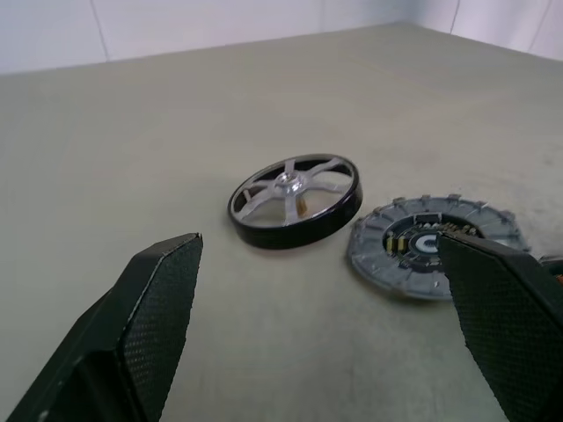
Let me check the distance from the spot at column 314, row 313 to the spot at column 274, row 269. I need it in cm. Number only.
3.7
depth from camera for the spot at column 314, row 313
I need it in cm. Number only.
17.5
what is distance between the spot at column 535, row 194 and the spot at column 510, row 326
I need it in cm. Number only.
22.8
